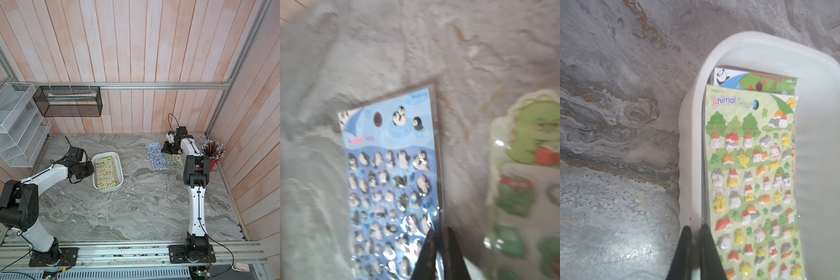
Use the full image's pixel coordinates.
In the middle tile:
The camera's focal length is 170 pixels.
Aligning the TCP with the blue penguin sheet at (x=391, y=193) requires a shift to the left.
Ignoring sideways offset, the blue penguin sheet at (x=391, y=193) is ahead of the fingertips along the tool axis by 1.1 in.
